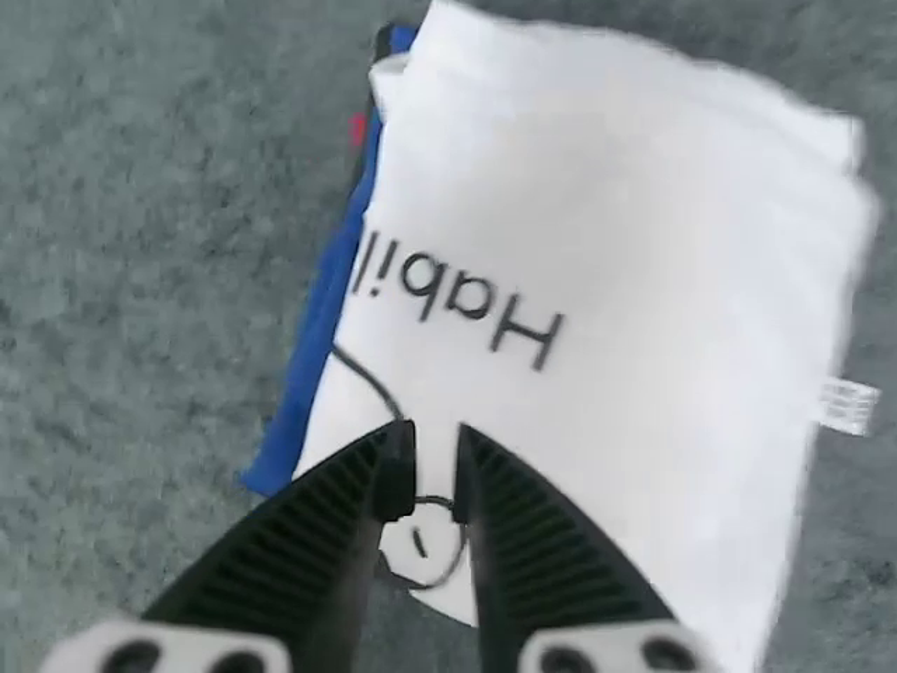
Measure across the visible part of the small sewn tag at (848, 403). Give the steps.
Actual size ≈ 2.2 cm
Edges: (841, 432), (854, 383)
Size in the image = sqrt((854 - 841)^2 + (432 - 383)^2) = 51 px
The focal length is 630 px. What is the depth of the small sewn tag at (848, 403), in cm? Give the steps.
Depth = focal length * actual size / size in the image = 630 * 2.2 / 51 = 27.2 cm
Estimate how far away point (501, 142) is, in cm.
19.7
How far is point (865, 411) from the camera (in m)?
0.28
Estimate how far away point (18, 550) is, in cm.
25.4
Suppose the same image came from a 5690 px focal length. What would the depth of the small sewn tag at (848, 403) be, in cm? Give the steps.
Depth = focal length * actual size / size in the image = 5690 * 2.2 / 51 = 245.5 cm
